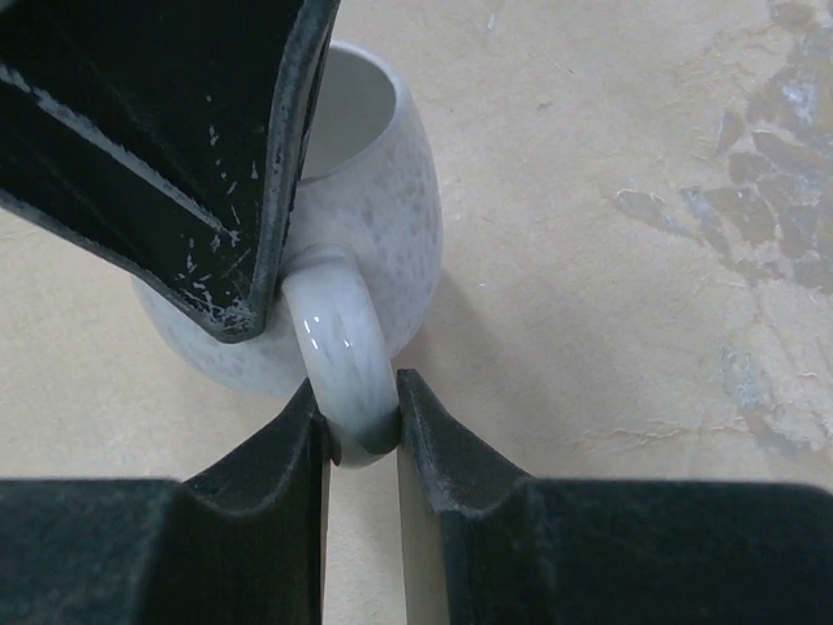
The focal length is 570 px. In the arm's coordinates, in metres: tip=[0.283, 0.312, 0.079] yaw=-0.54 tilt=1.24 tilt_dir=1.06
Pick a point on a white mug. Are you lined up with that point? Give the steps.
White mug: pixel (362, 246)
Where the gripper would land if lowered vertically: (365, 379)
Offset right in the image ≈ 0.003 m
Offset up in the image ≈ 0.025 m
Image right, in the arm's axes = (cos(yaw), sin(yaw)) = (cos(-0.54), sin(-0.54)) = (0.858, -0.514)
Image up, in the arm's axes = (-sin(yaw), cos(yaw)) = (0.514, 0.858)
Move = offset right · image right + offset up · image up = 0.003 · (0.858, -0.514) + 0.025 · (0.514, 0.858) = (0.015, 0.020) m
Target = tip + move = (0.283, 0.312) + (0.015, 0.020) = (0.298, 0.332) m
Distance to move = √(0.015² + 0.020²) = 0.025 m
Lined up (within 0.02 m)? 0.025 ≥ 0.02, so no
